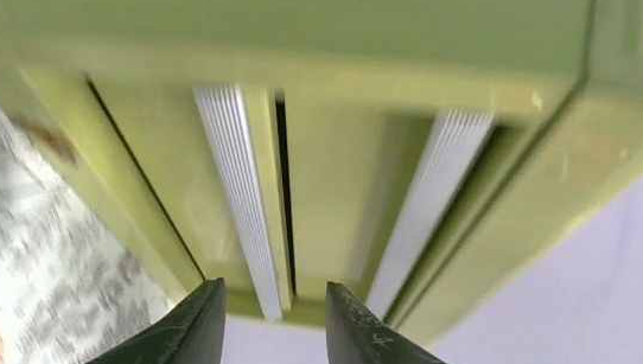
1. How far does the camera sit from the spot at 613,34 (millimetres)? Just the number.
112
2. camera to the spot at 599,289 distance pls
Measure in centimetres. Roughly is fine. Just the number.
47
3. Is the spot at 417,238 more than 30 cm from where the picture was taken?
No.
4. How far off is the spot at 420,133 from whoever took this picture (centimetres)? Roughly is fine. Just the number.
15
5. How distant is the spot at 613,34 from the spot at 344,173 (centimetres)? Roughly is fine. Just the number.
9
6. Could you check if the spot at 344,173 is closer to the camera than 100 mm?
No.
